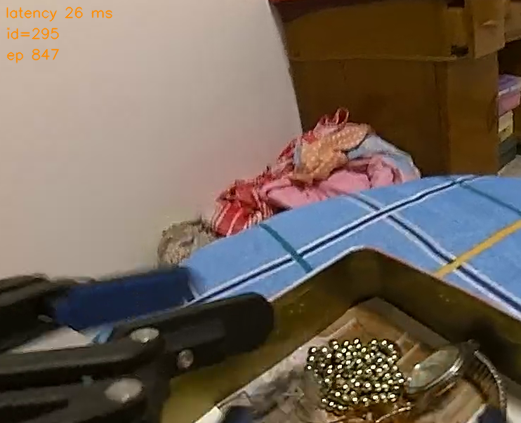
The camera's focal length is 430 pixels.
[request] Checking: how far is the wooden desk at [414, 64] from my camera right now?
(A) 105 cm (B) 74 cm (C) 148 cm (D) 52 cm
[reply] (A) 105 cm
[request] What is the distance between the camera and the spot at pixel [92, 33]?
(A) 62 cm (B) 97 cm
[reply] (B) 97 cm
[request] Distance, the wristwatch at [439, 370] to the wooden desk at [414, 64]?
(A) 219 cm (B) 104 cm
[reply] (B) 104 cm
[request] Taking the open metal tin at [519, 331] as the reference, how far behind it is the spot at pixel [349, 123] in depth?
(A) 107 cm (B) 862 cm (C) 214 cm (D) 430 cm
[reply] (A) 107 cm
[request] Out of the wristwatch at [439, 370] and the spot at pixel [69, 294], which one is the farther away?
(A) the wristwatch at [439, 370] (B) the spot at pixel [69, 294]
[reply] (A) the wristwatch at [439, 370]
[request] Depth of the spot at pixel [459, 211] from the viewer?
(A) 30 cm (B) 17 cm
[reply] (A) 30 cm
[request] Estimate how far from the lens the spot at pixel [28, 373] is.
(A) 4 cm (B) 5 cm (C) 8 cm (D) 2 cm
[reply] (C) 8 cm
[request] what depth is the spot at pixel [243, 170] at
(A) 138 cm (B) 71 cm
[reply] (A) 138 cm
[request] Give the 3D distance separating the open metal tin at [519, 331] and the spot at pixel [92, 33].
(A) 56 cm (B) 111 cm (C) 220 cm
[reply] (B) 111 cm
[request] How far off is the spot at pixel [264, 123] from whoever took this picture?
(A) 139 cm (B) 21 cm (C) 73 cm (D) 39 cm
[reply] (A) 139 cm
